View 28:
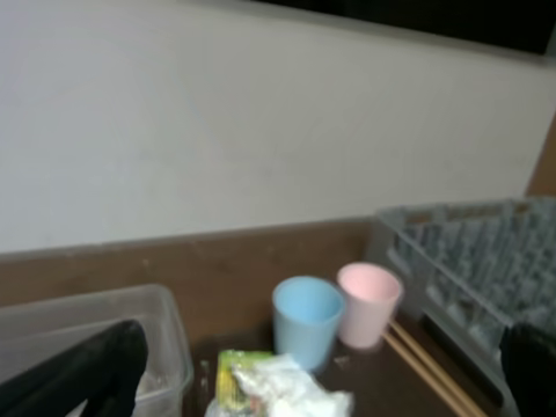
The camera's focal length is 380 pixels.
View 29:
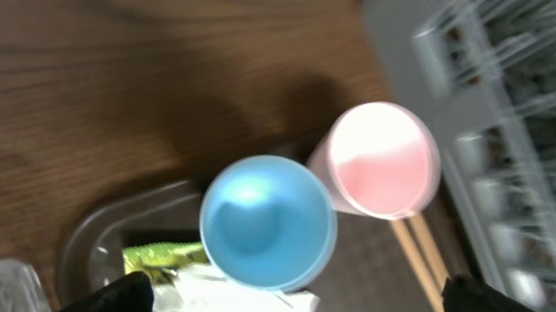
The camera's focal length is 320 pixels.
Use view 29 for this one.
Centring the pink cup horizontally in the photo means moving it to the left.
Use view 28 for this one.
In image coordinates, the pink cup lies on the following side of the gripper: right.
